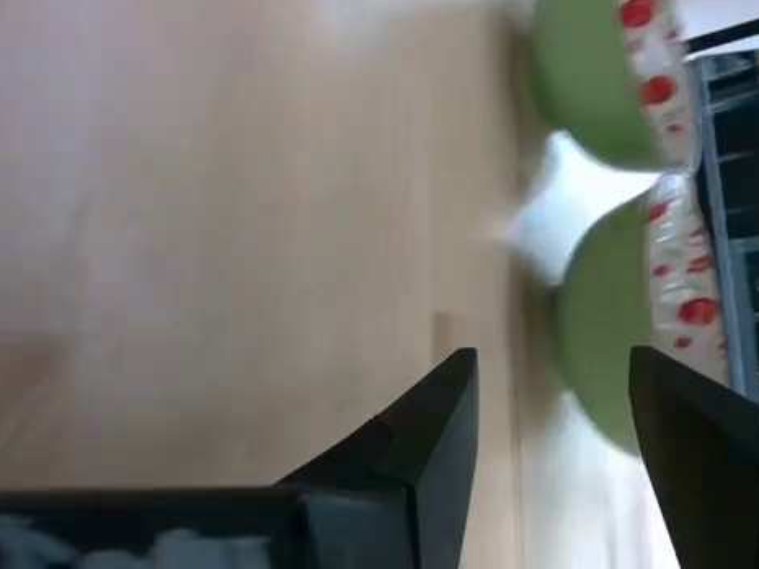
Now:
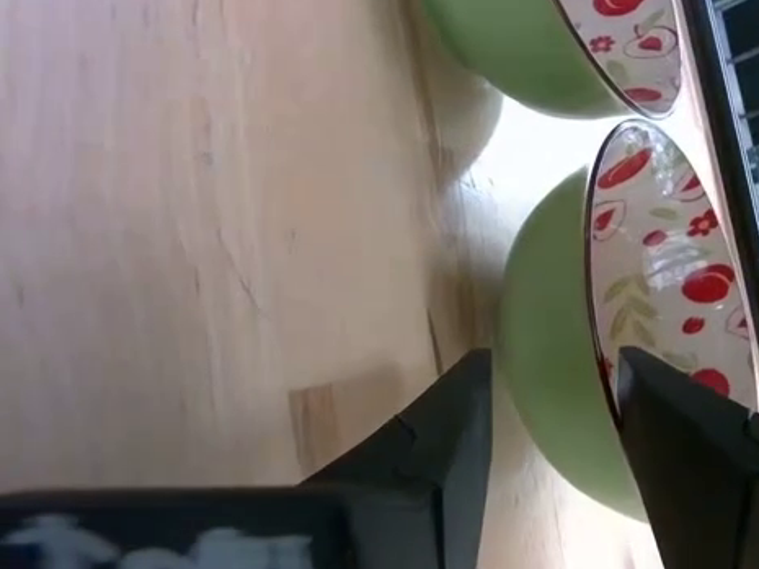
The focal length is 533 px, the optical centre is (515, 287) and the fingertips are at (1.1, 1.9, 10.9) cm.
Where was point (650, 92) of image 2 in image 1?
[676, 160]
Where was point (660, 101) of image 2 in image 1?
[683, 166]
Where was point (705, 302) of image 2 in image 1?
[695, 325]
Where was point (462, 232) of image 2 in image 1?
[529, 241]
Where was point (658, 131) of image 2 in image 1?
[685, 186]
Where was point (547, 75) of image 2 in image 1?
[614, 132]
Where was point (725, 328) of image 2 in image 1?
[708, 347]
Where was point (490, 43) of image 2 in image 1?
[578, 106]
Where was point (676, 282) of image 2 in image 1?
[675, 307]
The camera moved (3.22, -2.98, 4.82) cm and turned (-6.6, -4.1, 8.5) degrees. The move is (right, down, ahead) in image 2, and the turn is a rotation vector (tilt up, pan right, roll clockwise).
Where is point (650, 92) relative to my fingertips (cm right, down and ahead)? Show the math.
Match in image 1: (676, 160)
Lens distortion: small
Corrected for the turn = (676, 160) rotated by (6.6, 4.1, -8.5) degrees = (699, 62)
Disparity in x = 699 - 650 = 49 px
Pixels from centre = 699 - 515 = 184 px
Depth = (focal length * move right - pixels from centre * move ahead) / disparity = (533 * 3.22 - 184 * 4.82) / 49 = (1716.26 - 886.88) / 49 = 829.38 / 49 = 16.9 cm
Right of the camera = (x - centre x) * depth / focal length = (650 - 515) * 16.9 / 533 = 4.3 cm
Down from the camera = (y - centre y) * depth / focal length = (92 - 287) * 16.9 / 533 = -6.2 cm
From the fingertips = (right, down, depth) - fingertips = (4.3, -6.2, 16.9) - (1.1, 1.9, 10.9) = (3.2, -8.1, 6.0) cm
Would closing now pinch that exact spot? no
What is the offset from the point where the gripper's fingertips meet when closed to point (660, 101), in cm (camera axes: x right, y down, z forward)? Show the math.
Match in image 1: (683, 166)
Lens distortion: small
Corrected for the turn = (683, 166) rotated by (6.6, 4.1, -8.5) degrees = (707, 67)
Disparity in x = 707 - 660 = 47 px
Pixels from centre = 707 - 515 = 192 px
Depth = (focal length * move right - pixels from centre * move ahead) / disparity = (533 * 3.22 - 192 * 4.82) / 47 = (1716.26 - 925.44) / 47 = 790.82 / 47 = 16.8 cm
Right of the camera = (x - centre x) * depth / focal length = (660 - 515) * 16.8 / 533 = 4.6 cm
Down from the camera = (y - centre y) * depth / focal length = (101 - 287) * 16.8 / 533 = -5.9 cm
From the fingertips = (right, down, depth) - fingertips = (4.6, -5.9, 16.8) - (1.1, 1.9, 10.9) = (3.5, -7.8, 5.9) cm
Would closing now pinch that exact spot? no
